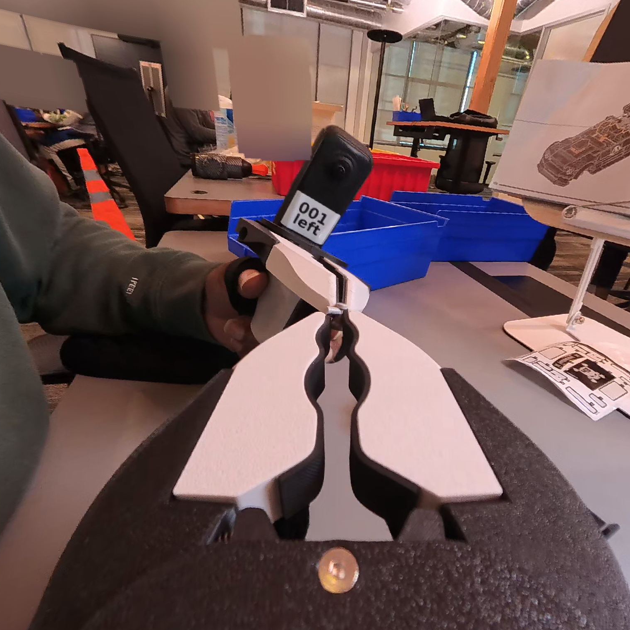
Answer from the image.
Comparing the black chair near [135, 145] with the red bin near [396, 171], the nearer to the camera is the red bin.
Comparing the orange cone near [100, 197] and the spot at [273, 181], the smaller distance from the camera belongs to the spot at [273, 181].
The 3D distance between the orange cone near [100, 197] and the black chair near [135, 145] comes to 131.5cm.
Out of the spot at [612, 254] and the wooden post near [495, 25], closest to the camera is the spot at [612, 254].
